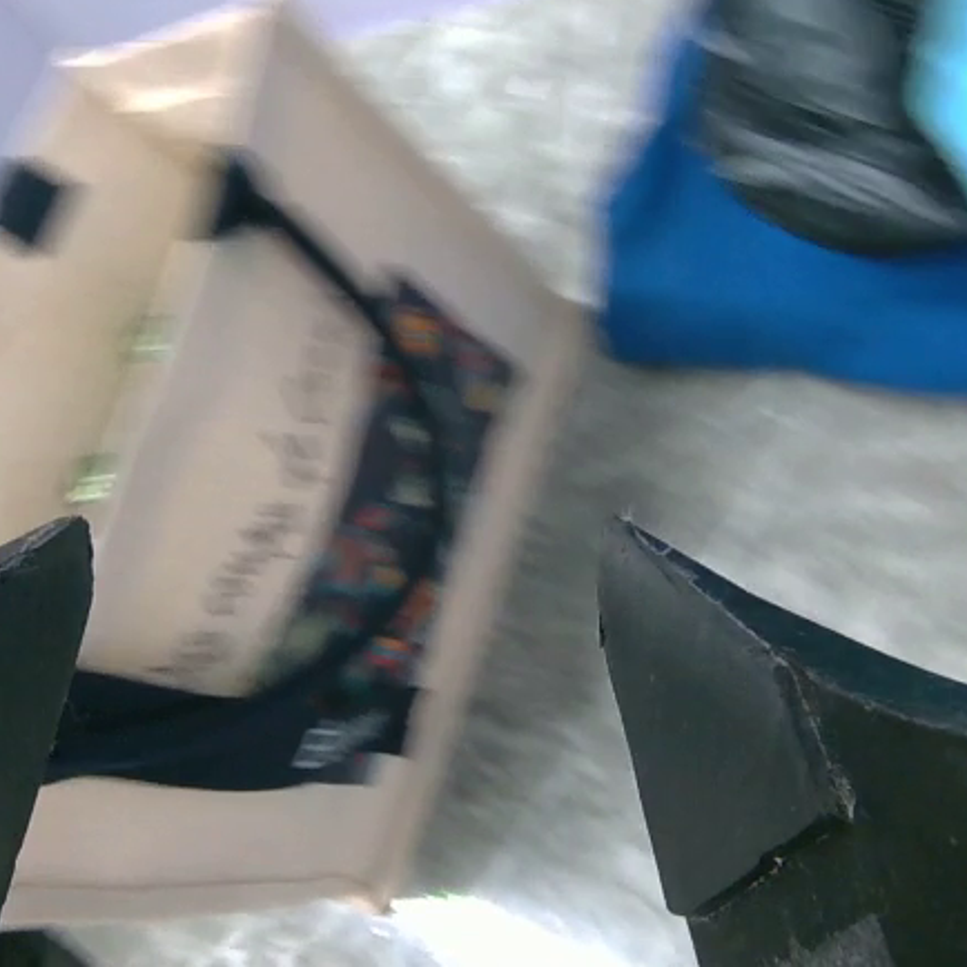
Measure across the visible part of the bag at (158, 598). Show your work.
Physical size ≈ 32.9 cm
Endpoints: (51, 922), (336, 68)
Size in pixels = √((336 − 51)² + (922 − 68)²) = 900 px
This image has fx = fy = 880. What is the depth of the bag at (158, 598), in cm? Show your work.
Depth = focal length × physical size ÷ size in pixels = 880 × 32.9 ÷ 900 = 32.2 cm
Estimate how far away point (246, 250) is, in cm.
29.4
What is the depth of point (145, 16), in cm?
83.2
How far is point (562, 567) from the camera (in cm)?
44.9
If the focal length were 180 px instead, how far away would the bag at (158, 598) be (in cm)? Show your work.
Depth = focal length × physical size ÷ size in pixels = 180 × 32.9 ÷ 900 = 6.6 cm
